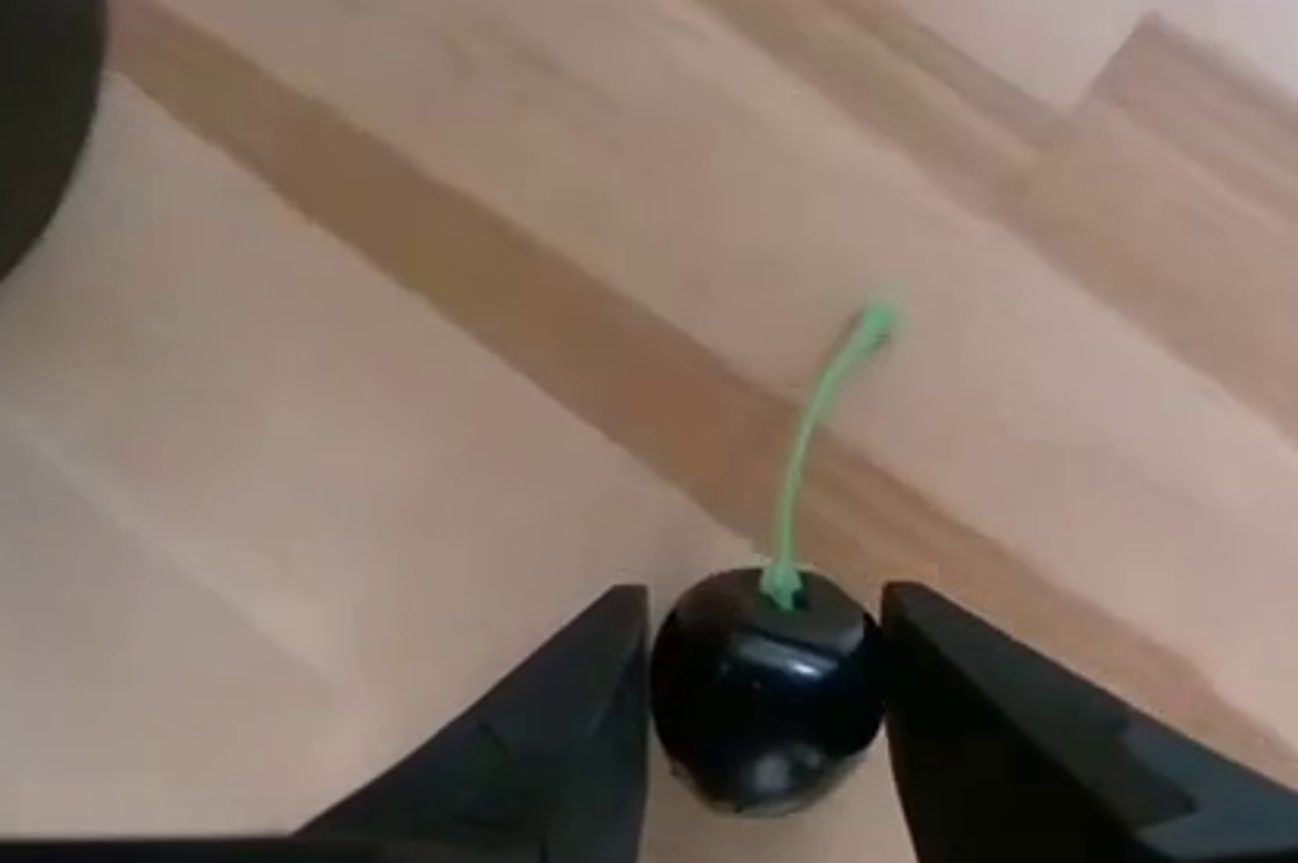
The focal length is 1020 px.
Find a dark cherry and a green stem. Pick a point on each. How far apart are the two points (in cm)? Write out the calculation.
Dark cherry: at (764, 670), depth ≈ 9.4 cm
Green stem: at (874, 326), depth ≈ 11.3 cm
Gap across the image ≈ 3.7 cm
Depth gap = 11.3 − 9.4 = 1.9 cm
Distance = √(gap across the image² + depth gap²) = √(3.7² + 1.9²) = 4.2 cm
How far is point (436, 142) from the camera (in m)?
0.12
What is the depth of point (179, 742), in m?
0.13
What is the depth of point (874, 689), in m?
0.10
